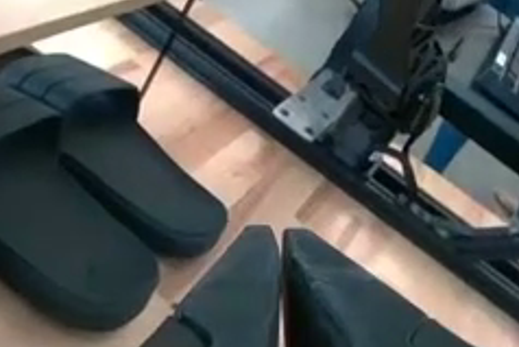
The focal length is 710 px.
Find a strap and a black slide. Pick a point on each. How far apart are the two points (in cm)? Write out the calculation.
Strap: at (86, 92), depth ~ 51.0 cm
Black slide: at (118, 162), depth ~ 51.4 cm
Gap across the image ~ 5.5 cm
Depth gap = 51.4 - 51.0 = 0.4 cm
Total distance = sqrt(gap across the image**2 + depth gap**2) = sqrt(5.5**2 + 0.4**2) = 5.5 cm
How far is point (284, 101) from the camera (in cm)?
72.7
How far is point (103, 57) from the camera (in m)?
0.68
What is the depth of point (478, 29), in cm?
117.4
